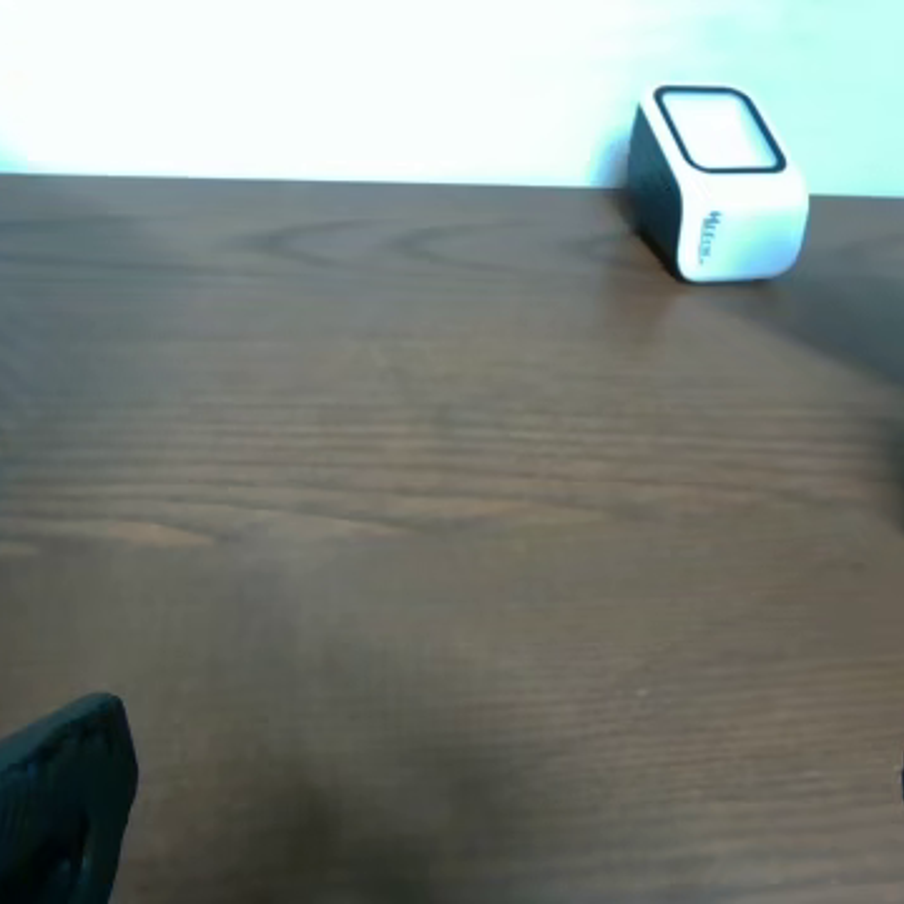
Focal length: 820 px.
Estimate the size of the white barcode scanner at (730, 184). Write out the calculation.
True span ~ 11.4 cm
Endpoints: (629, 184), (804, 184)
Apparent span = 804 - 629 = 175 px
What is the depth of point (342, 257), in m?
0.494
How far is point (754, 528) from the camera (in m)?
0.349
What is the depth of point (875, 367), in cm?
46.0
